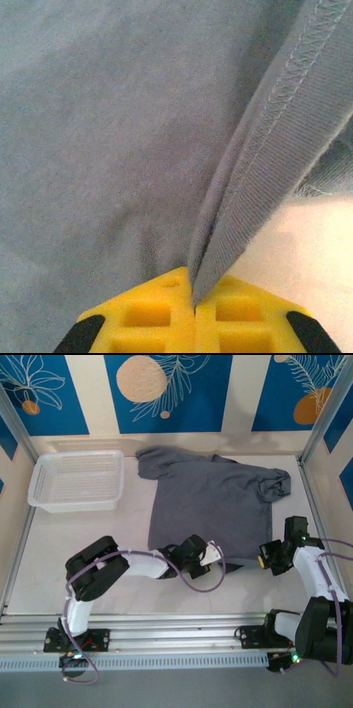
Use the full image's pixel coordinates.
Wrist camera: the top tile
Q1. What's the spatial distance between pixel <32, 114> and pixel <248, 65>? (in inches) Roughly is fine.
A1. They're about 4 in apart.

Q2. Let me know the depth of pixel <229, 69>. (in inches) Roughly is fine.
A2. Its depth is about 4 in.

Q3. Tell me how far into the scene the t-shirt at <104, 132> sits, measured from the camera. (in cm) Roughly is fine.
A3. Approximately 12 cm.

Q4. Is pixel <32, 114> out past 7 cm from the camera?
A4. yes

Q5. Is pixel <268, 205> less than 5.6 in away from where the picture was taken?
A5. yes

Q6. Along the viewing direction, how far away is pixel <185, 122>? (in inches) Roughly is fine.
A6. Around 4 in.

